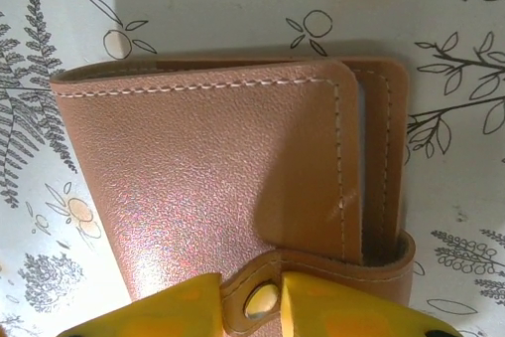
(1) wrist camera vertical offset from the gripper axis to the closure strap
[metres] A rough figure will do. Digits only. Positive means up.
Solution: 0.01
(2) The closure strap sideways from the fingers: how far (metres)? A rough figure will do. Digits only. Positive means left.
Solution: -0.02
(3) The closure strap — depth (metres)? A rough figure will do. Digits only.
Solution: 0.08
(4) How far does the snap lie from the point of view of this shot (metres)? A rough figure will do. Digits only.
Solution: 0.09
